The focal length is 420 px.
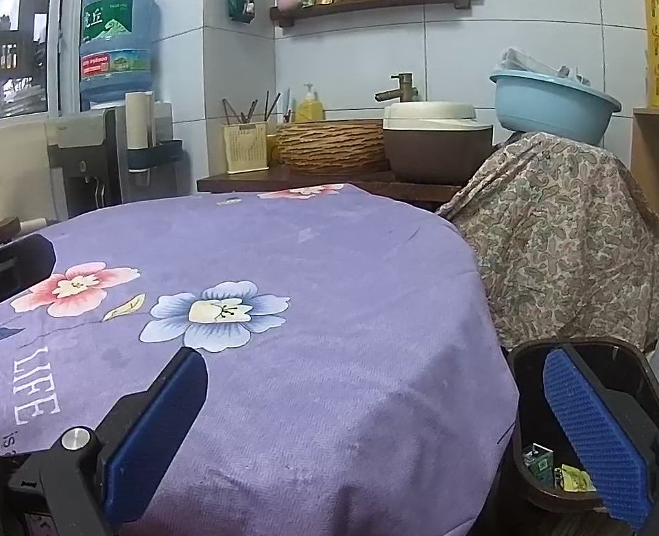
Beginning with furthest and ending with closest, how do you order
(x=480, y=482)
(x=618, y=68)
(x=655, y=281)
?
1. (x=618, y=68)
2. (x=655, y=281)
3. (x=480, y=482)

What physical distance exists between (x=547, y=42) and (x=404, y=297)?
1.155 meters

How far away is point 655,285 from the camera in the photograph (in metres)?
0.766

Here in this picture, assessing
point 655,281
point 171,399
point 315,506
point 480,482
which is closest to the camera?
point 171,399

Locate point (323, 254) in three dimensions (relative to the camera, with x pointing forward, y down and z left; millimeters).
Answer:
(495, -15, 7)

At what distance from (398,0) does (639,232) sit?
0.999m

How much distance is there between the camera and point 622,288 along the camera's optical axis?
79.0 cm

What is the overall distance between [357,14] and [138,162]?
0.892m

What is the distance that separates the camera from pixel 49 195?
1.218m

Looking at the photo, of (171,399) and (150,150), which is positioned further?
(150,150)

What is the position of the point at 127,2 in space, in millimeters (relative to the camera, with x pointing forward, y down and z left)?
(1013, -797, 662)

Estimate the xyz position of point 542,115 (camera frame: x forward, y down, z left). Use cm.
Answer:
(82.4, -34.2, -48.0)

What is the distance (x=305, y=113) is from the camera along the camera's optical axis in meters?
1.418

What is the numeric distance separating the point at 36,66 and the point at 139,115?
591 millimetres

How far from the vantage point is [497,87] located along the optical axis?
93.8cm

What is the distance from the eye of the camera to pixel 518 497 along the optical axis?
37.2 centimetres

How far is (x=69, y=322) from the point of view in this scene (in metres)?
0.356

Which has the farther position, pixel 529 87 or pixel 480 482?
pixel 529 87

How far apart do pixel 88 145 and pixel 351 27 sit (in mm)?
969

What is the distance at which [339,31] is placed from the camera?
1.334m

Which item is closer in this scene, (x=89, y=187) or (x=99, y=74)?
(x=99, y=74)

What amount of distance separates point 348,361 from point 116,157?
1.113 metres

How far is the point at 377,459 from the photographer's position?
22.1cm
